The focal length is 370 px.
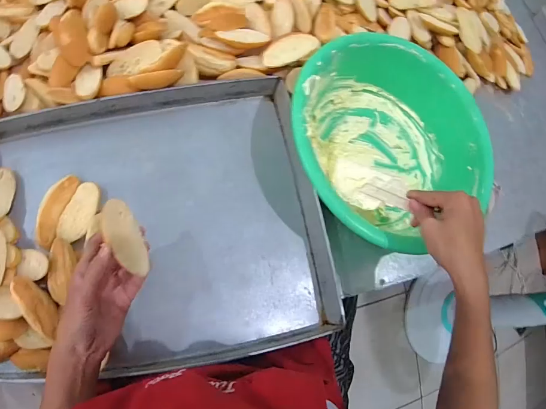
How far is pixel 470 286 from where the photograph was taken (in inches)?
12.76

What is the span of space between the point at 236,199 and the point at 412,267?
0.948 ft

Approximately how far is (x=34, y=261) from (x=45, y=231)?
0.05 meters

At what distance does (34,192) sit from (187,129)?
0.802 feet

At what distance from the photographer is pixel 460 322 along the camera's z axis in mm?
336

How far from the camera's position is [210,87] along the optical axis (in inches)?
19.78

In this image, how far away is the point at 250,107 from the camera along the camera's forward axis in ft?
1.82

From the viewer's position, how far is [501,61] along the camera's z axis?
0.63m

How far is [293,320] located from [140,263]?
22.8cm

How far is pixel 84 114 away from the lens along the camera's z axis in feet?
1.51

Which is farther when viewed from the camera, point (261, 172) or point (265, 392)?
point (261, 172)

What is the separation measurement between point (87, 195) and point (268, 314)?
29.1 cm

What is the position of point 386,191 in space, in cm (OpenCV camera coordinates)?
(13.4, -1.4, 42.3)

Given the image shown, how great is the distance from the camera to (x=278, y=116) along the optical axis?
0.55 m

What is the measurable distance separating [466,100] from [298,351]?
1.487ft

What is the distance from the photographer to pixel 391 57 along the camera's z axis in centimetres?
51.0

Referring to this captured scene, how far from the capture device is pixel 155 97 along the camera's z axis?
18.62 inches

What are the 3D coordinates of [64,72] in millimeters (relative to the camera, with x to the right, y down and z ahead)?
(-302, -193, 453)

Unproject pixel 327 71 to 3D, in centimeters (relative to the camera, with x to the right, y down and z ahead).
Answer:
(7.8, -18.1, 48.3)
